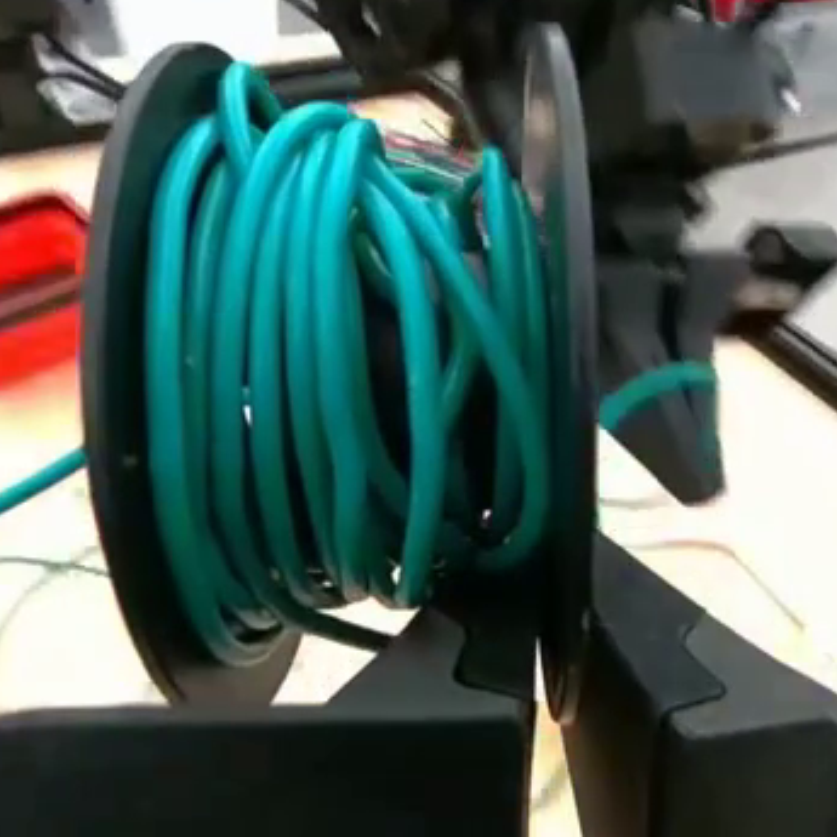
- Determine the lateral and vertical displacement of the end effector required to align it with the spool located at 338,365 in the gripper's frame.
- left 2.4 centimeters, then up 3.1 centimeters
